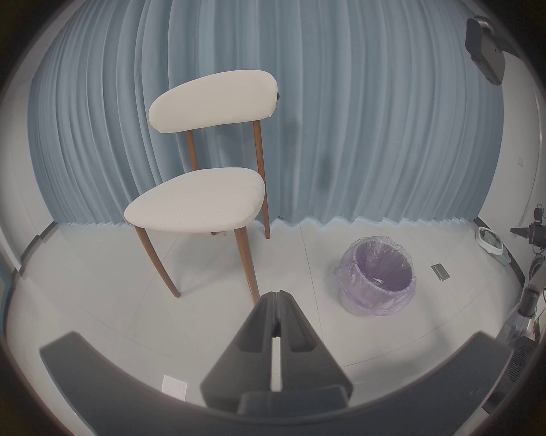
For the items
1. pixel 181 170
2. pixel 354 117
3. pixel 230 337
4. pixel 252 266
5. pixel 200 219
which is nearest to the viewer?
pixel 200 219

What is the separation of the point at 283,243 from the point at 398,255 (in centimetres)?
56.0

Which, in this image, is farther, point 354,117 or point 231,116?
point 354,117

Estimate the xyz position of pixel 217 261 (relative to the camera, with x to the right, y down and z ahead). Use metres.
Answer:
(-0.282, 0.221, 0.720)

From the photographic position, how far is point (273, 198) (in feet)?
2.799

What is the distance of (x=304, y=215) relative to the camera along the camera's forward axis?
37.06 inches

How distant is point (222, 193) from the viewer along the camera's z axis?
0.345 m

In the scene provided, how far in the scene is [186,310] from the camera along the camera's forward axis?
49.5 cm

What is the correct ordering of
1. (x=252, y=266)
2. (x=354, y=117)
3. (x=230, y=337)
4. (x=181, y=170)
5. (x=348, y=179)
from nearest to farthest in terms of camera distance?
(x=252, y=266)
(x=230, y=337)
(x=354, y=117)
(x=181, y=170)
(x=348, y=179)

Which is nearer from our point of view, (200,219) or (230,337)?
(200,219)

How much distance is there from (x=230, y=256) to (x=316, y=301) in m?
0.469

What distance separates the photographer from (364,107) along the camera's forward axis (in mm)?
569

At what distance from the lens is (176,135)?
0.559 m

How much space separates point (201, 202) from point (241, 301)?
44.6cm

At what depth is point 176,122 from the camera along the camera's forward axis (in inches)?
16.66

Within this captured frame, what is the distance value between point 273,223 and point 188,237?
563 millimetres

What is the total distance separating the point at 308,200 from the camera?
902 millimetres

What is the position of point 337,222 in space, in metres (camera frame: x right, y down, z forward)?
(0.447, 0.028, 0.974)

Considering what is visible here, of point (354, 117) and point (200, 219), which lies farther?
point (354, 117)

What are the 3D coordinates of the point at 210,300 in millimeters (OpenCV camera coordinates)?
(-260, 347, 545)

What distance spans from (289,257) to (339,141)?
2.047ft

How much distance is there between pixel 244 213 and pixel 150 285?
0.703 m

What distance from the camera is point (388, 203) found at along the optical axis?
0.812 metres
